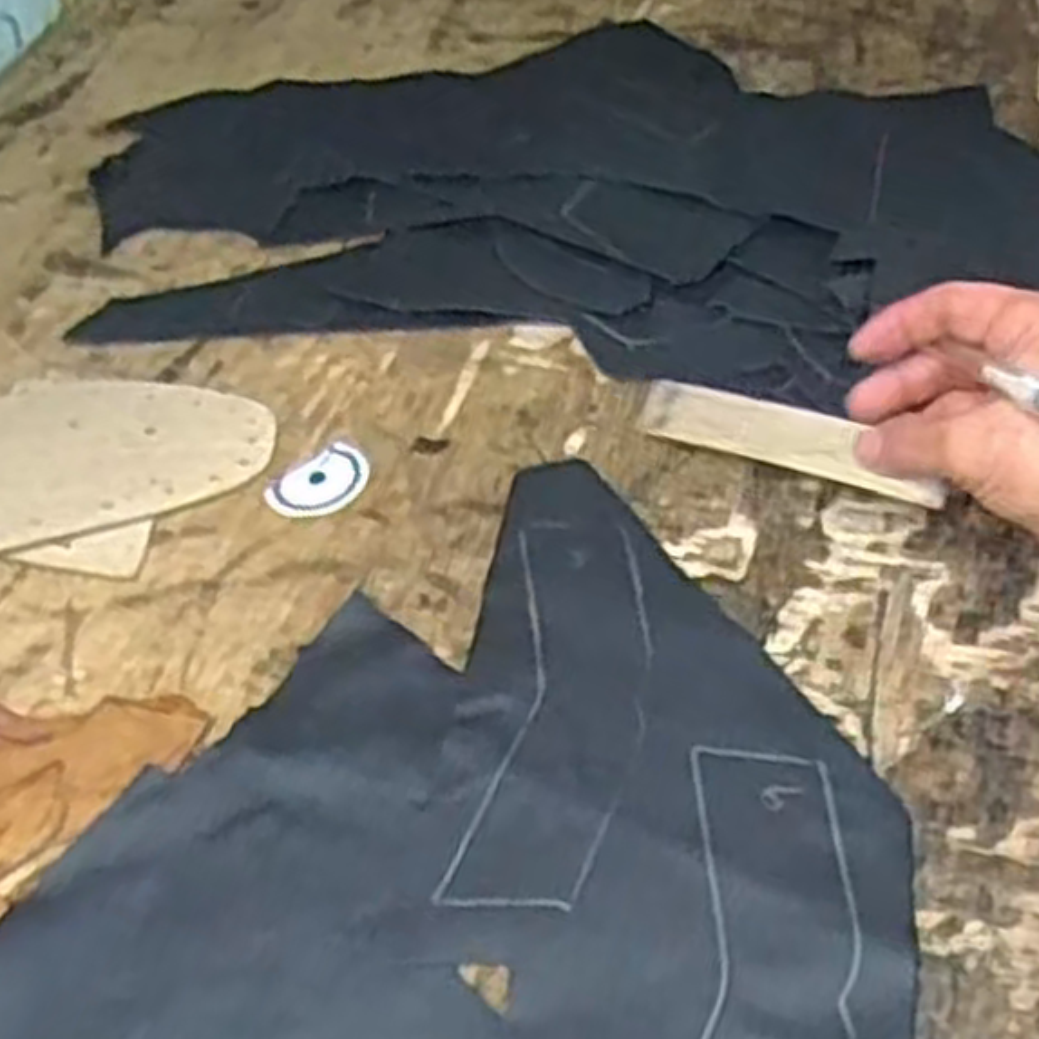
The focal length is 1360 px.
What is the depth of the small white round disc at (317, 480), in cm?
53.2
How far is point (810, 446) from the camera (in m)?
0.487
